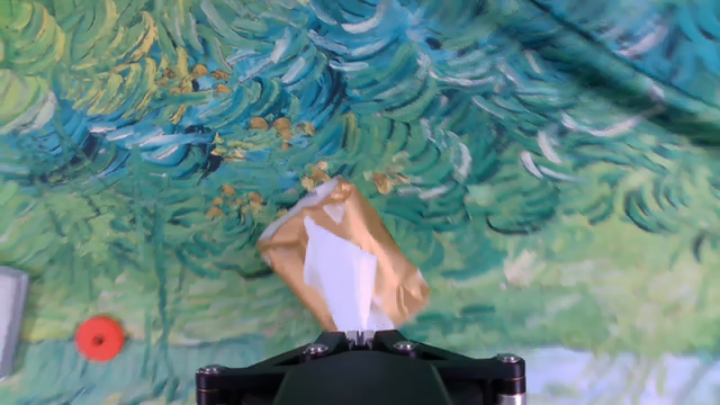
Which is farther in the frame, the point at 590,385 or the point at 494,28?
the point at 590,385

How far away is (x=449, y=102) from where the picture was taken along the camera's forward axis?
501 millimetres

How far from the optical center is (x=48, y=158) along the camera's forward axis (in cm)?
48.1

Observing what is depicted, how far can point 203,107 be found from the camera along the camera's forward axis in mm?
485

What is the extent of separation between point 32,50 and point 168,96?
0.421 ft

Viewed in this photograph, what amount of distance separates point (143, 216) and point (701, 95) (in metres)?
0.568

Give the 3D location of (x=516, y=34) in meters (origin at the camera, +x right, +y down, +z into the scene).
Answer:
(0.147, -0.170, 0.493)

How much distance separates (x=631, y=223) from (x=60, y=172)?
1.869ft

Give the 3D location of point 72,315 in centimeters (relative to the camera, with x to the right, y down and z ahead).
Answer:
(-28.6, 10.4, 50.0)

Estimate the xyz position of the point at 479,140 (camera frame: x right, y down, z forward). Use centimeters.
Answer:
(11.5, -7.0, 50.8)

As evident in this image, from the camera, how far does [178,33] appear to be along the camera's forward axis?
47.5 cm

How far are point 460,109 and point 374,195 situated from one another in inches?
4.73

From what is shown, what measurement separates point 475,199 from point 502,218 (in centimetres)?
3.5

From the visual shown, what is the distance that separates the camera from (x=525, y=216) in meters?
0.521

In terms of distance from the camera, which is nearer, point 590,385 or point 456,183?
point 456,183

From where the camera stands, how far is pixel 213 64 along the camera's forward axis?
48.1cm

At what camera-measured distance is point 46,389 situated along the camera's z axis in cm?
50.8

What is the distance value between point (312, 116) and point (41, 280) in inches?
12.08

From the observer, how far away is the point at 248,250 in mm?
504

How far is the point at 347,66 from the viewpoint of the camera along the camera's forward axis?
0.490 metres
